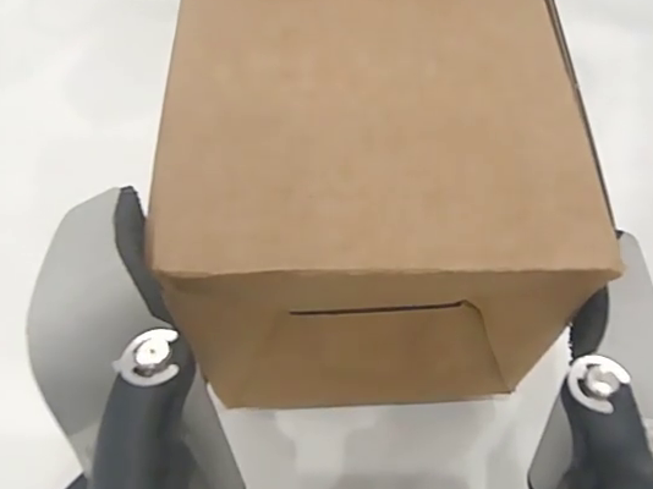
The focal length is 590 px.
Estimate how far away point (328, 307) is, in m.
0.104
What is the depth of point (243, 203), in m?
0.099
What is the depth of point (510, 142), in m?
0.110
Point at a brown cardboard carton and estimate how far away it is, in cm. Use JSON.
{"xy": [382, 203], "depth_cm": 10.1}
